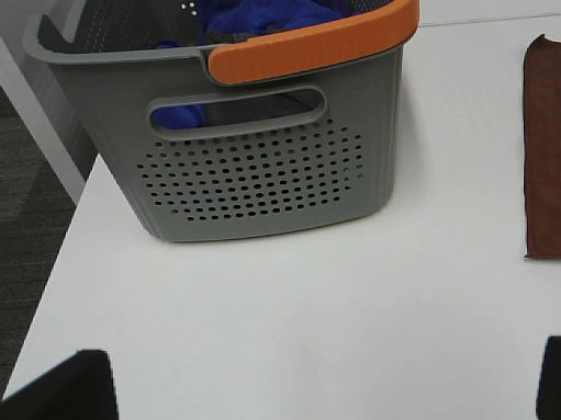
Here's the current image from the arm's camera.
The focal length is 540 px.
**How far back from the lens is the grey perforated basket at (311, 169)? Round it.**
approximately 42 cm

